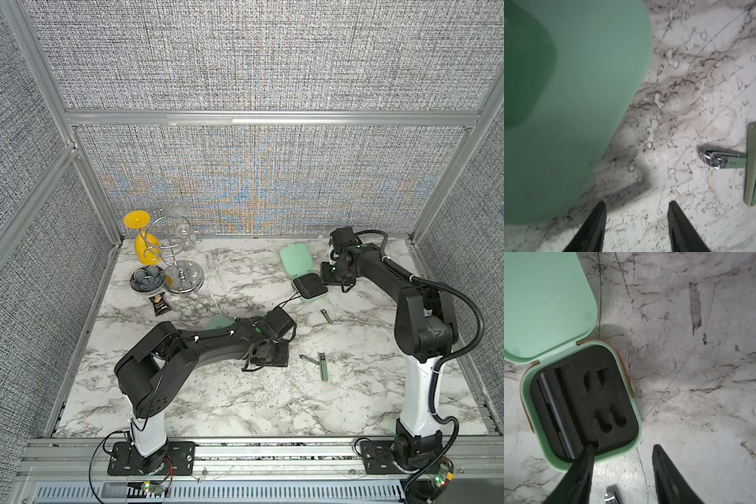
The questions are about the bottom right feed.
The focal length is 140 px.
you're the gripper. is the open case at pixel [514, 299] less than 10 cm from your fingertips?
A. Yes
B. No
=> B
